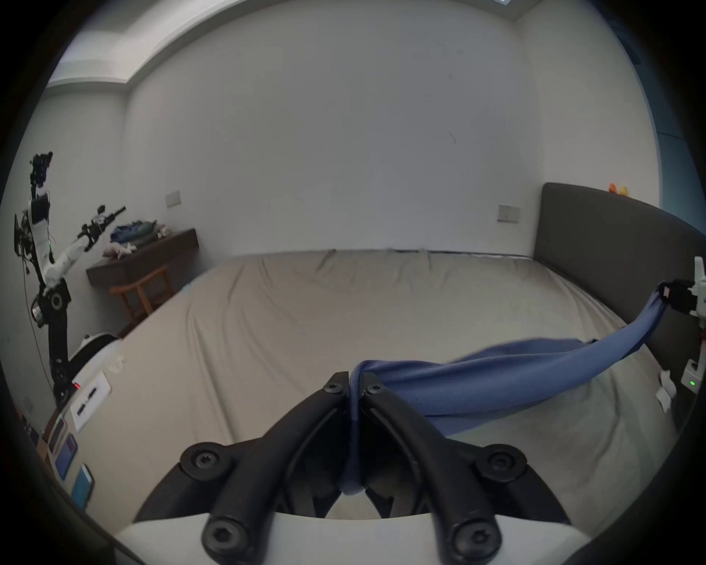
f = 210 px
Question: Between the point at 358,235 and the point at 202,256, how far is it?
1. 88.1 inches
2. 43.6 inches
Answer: 2

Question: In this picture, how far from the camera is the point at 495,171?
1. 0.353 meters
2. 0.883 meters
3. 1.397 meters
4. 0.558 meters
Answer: 2

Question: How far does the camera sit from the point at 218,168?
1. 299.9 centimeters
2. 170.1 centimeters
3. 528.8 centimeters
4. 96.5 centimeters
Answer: 4

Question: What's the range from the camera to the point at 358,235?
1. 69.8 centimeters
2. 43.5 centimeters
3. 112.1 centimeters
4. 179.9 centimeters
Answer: 3

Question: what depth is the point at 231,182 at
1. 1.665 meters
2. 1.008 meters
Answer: 2

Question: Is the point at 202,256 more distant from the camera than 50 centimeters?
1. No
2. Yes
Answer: 2

